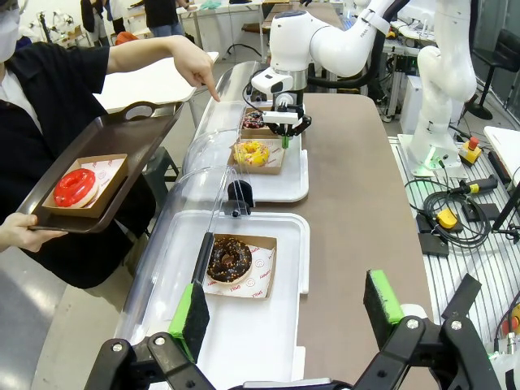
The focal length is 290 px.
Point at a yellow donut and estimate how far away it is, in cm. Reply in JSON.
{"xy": [252, 152], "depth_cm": 77.1}
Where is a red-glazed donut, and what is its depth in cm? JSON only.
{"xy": [76, 188], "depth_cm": 40.3}
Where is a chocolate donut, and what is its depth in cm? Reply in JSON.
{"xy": [231, 259], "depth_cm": 54.7}
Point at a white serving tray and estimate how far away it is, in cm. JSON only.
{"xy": [249, 340], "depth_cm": 45.7}
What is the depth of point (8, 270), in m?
1.653
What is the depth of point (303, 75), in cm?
61.5
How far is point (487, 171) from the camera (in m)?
0.860
